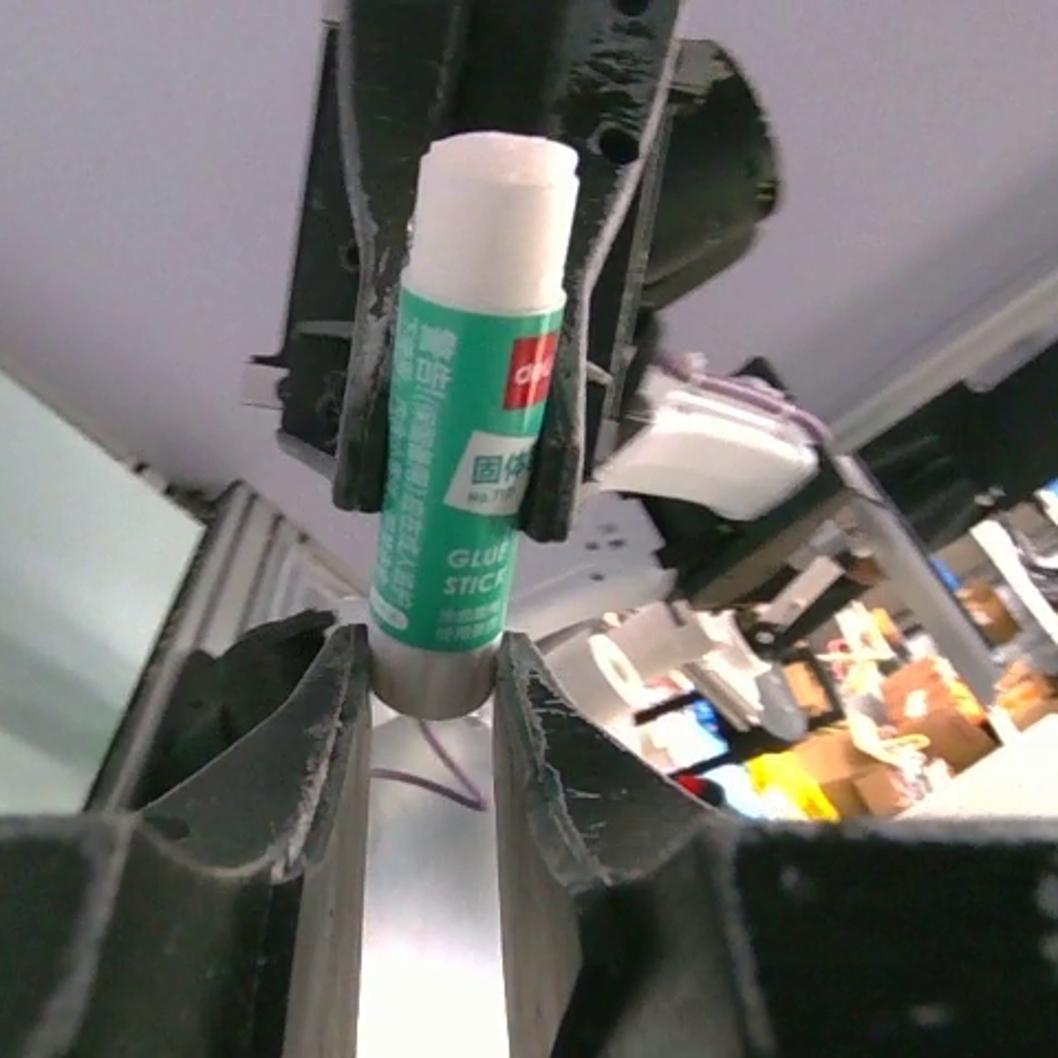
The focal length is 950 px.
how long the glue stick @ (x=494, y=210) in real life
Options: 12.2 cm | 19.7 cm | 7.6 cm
7.6 cm
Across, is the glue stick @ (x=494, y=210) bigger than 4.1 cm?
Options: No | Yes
No
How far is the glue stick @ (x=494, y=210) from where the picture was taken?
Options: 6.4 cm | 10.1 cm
10.1 cm
